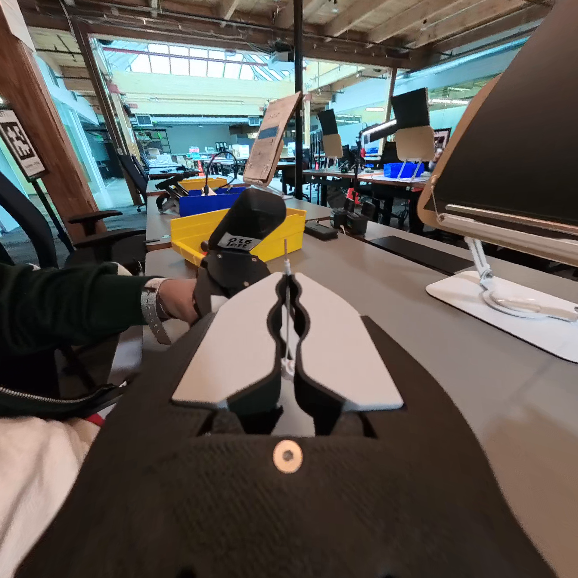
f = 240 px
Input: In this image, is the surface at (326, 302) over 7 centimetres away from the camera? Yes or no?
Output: Yes
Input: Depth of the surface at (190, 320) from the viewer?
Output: The depth is 28.8 centimetres.
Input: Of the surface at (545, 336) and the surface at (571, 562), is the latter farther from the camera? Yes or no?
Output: No
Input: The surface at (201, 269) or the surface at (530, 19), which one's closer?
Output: It's the surface at (201, 269).
